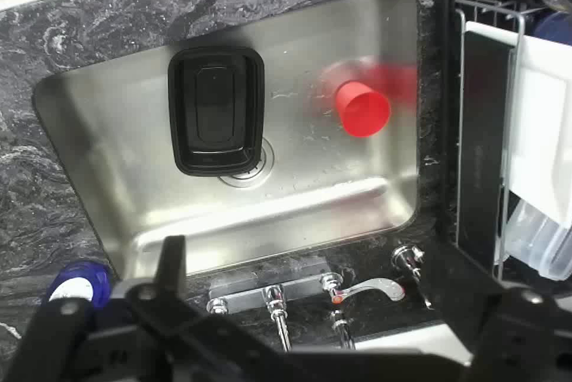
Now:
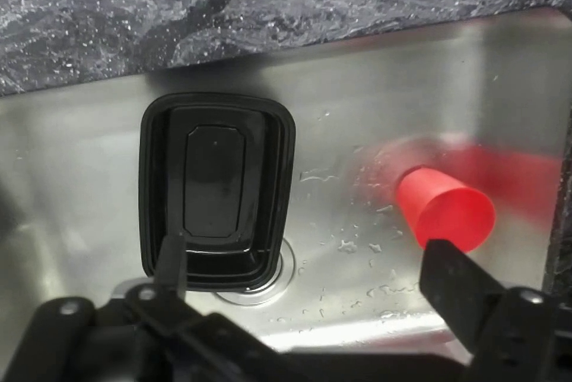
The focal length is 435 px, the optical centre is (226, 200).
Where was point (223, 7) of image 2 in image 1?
[214, 2]
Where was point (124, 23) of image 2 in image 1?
[161, 16]
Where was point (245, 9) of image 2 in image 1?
[226, 2]
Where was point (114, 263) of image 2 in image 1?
[155, 165]
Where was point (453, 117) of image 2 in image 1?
[366, 46]
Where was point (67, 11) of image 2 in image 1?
[130, 13]
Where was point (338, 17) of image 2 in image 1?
[277, 1]
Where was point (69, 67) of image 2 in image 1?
[132, 43]
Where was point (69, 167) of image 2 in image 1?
[123, 103]
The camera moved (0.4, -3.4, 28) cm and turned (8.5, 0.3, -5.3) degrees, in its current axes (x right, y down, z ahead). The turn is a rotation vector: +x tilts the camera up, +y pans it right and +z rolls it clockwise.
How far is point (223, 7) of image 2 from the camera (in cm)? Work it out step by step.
In image 1: (214, 2)
Lens distortion: small
With the camera's turn undone = (214, 2) rotated by (-8.5, -0.3, 5.3) degrees = (227, 75)
Parallax in y = 75 - 7 = 68 px
Pixels from centre = 75 - 200 = -125 px
Depth = (focal length * move down - pixels from centre * move ahead) / parallax = (435 * (-3.4) - (-125) * 28) / 68 = (-1479 - (-3500)) / 68 = 2021 / 68 = 29.7 cm
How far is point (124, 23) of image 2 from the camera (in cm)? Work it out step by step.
In image 1: (161, 16)
Lens distortion: small
With the camera's turn undone = (161, 16) rotated by (-8.5, -0.3, 5.3) degrees = (176, 83)
Parallax in y = 83 - 23 = 60 px
Pixels from centre = 83 - 200 = -117 px
Depth = (focal length * move down - pixels from centre * move ahead) / parallax = (435 * (-3.4) - (-117) * 28) / 60 = (-1479 - (-3276)) / 60 = 1797 / 60 = 29.9 cm
